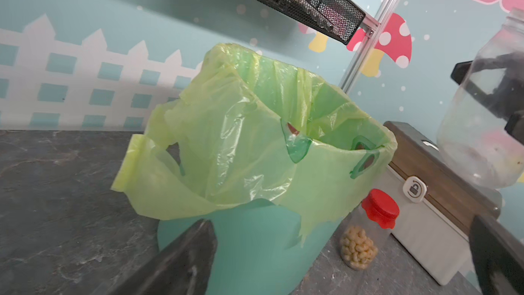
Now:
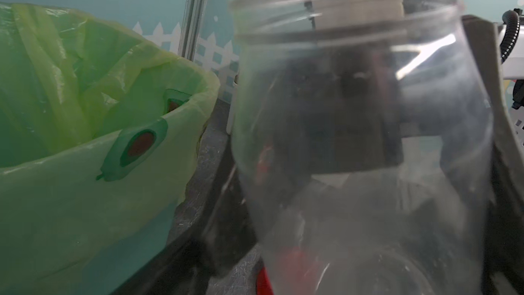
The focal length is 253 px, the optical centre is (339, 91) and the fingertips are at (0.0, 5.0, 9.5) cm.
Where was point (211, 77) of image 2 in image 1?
[390, 135]
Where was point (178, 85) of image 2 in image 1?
[367, 135]
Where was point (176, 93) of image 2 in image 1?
[365, 140]
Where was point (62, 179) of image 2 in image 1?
[344, 166]
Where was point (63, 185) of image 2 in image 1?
[343, 169]
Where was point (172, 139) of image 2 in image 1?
[375, 167]
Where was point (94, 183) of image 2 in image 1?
[347, 175]
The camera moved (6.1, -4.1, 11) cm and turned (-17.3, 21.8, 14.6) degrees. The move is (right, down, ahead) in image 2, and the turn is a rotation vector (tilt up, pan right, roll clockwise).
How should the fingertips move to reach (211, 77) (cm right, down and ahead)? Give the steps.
Same point in image 1: (390, 135)
Lens distortion: small
With the camera's turn undone = (390, 135) rotated by (17.3, -21.8, -14.6) degrees = (292, 56)
Parallax in x = 292 - 211 = 81 px
Pixels from centre = 292 - 339 = -47 px
Depth = (focal length * move right - pixels from centre * move ahead) / parallax = (253 * 6.1 - (-47) * 11) / 81 = (1543.3 - (-517)) / 81 = 2060.3 / 81 = 25.4 cm
Right of the camera = (x - centre x) * depth / focal length = (211 - 339) * 25.4 / 253 = -12.9 cm
Down from the camera = (y - centre y) * depth / focal length = (77 - 91) * 25.4 / 253 = -1.4 cm
Offset = (right, down, depth) - fingertips = (-12.9, -1.4, 25.4) - (0.0, 5.0, 9.5) = (-12.9, -6.4, 15.9) cm
Between the fingers? no
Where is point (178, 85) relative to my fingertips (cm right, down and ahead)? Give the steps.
Same point in image 1: (367, 135)
Lens distortion: small
With the camera's turn undone = (367, 135) rotated by (17.3, -21.8, -14.6) degrees = (270, 62)
Parallax in x = 270 - 178 = 92 px
Pixels from centre = 270 - 339 = -69 px
Depth = (focal length * move right - pixels from centre * move ahead) / parallax = (253 * 6.1 - (-69) * 11) / 92 = (1543.3 - (-759)) / 92 = 2302.3 / 92 = 25.0 cm
Right of the camera = (x - centre x) * depth / focal length = (178 - 339) * 25.0 / 253 = -15.9 cm
Down from the camera = (y - centre y) * depth / focal length = (85 - 91) * 25.0 / 253 = -0.6 cm
Offset = (right, down, depth) - fingertips = (-15.9, -0.6, 25.0) - (0.0, 5.0, 9.5) = (-15.9, -5.6, 15.5) cm
Between the fingers? no
